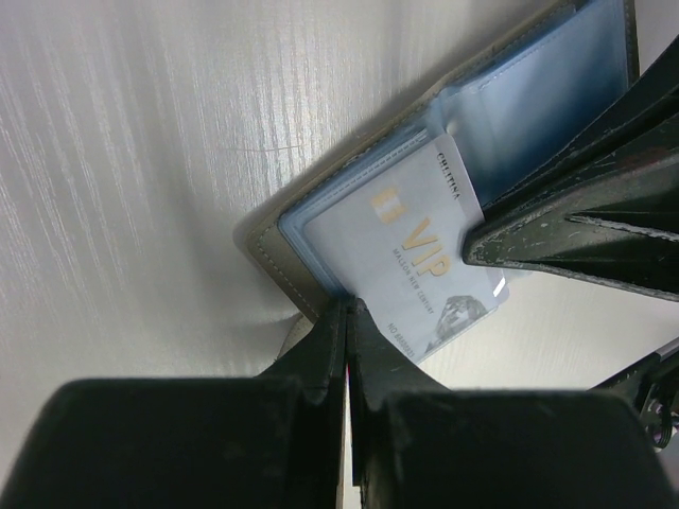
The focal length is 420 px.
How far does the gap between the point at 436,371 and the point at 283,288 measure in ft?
0.339

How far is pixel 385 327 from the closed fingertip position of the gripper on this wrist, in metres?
0.018

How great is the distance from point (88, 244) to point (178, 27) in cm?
5.8

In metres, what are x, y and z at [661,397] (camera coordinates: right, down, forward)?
(0.293, 0.131, 0.379)

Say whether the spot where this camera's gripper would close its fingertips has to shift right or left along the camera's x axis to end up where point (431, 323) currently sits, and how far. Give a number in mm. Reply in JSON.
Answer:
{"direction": "right", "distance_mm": 33}

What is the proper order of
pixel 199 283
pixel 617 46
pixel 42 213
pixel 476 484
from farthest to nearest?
pixel 617 46
pixel 199 283
pixel 42 213
pixel 476 484

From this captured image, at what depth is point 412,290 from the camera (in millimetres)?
152

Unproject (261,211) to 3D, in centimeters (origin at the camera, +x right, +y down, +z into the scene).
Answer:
(-2.5, -1.3, 12.5)

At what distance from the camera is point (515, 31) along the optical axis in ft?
0.469

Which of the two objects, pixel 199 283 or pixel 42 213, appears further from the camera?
pixel 199 283

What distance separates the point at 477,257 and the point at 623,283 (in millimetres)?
51

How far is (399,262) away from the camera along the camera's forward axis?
5.69 inches

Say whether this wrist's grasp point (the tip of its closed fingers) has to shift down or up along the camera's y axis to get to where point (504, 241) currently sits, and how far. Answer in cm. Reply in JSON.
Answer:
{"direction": "up", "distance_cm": 2.4}

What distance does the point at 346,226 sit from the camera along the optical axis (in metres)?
0.132

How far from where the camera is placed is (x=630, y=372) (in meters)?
0.347

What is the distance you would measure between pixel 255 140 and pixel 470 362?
6.38 inches

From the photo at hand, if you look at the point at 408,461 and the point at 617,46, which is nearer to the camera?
the point at 408,461

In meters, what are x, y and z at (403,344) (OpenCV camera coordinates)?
(0.023, 0.035, 0.164)

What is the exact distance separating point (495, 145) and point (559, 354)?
0.182 metres

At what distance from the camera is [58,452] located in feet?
0.100

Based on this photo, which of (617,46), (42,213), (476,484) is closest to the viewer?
(476,484)

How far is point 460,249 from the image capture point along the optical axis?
0.495 feet

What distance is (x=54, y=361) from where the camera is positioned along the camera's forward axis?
11.2 cm

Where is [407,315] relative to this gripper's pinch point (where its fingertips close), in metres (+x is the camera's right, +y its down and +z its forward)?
(0.023, 0.004, 0.009)

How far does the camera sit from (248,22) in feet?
0.340

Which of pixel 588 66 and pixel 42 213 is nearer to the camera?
pixel 42 213
